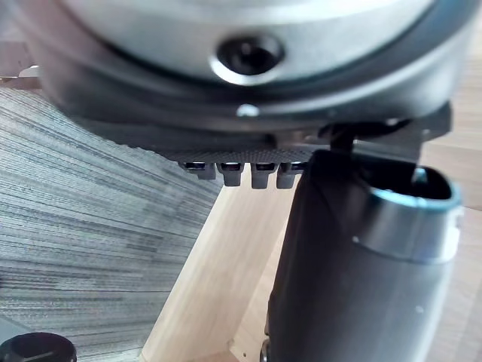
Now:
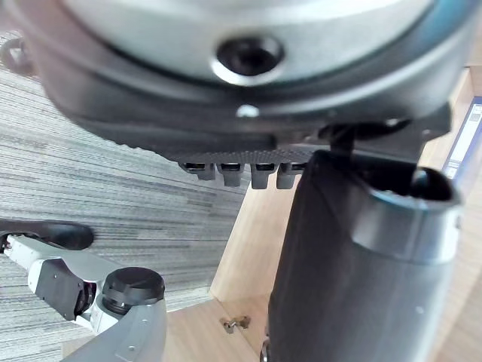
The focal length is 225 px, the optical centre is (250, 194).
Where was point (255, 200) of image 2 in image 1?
[207, 245]
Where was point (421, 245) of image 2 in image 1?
moved
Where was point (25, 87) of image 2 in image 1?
out of view
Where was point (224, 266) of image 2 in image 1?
[162, 322]
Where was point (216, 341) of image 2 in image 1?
out of view
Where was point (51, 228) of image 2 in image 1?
out of view
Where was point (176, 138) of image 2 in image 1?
on the gripper
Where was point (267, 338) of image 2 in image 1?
on the gripper
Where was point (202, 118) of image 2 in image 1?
on the gripper
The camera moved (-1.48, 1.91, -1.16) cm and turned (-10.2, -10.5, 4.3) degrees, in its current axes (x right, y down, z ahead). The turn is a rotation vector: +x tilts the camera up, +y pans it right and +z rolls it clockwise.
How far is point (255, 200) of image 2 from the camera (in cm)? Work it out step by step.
Same point in image 1: (207, 245)
Lens distortion: small
Corrected for the turn = (207, 245) rotated by (10.2, 10.5, -4.3) degrees = (252, 205)
Parallax in y = 205 - 200 = 5 px, too small to triangulate
Depth ≈ 77.4 cm
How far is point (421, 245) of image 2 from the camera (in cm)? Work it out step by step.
Same point in image 1: it moved, so can't triangulate
Depth ≈ 4.0 cm
